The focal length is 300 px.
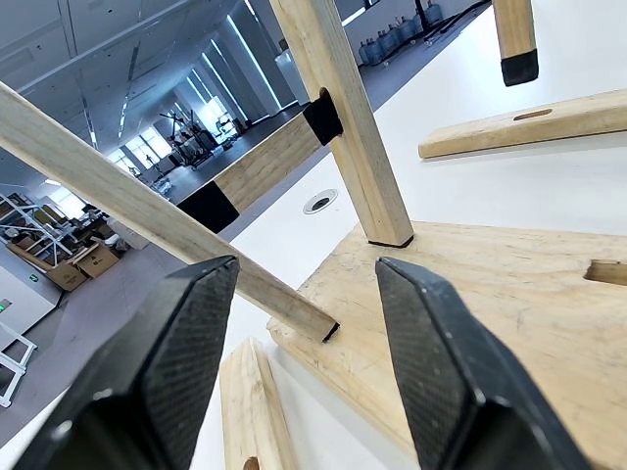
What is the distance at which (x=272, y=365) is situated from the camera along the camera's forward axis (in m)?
0.235

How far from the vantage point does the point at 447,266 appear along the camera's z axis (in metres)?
0.183

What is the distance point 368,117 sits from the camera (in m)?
0.193

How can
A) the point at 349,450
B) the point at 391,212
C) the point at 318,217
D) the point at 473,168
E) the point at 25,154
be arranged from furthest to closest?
the point at 318,217, the point at 473,168, the point at 391,212, the point at 349,450, the point at 25,154

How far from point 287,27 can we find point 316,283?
17.6 cm

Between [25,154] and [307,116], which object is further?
[307,116]

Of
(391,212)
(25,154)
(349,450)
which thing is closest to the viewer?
(25,154)

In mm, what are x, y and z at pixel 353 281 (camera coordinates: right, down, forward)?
(30, 24, 220)

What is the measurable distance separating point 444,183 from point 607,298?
0.662ft

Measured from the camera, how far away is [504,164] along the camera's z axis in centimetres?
27.7

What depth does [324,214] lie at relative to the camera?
39.3 cm

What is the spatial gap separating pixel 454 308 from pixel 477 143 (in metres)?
0.309

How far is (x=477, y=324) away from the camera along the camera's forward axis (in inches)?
2.43

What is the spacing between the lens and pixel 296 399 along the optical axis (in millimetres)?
201

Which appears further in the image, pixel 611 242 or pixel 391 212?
pixel 391 212

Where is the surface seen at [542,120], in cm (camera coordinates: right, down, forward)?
(20.3, -11.4, 26.2)

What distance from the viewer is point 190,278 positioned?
0.246ft

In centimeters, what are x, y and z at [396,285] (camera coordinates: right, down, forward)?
(2.3, 1.0, 8.3)

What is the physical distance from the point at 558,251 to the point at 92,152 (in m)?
0.220

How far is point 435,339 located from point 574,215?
0.675 feet

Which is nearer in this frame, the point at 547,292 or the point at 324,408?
the point at 547,292

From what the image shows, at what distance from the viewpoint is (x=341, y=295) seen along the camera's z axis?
216 millimetres

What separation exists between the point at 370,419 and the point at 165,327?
127mm
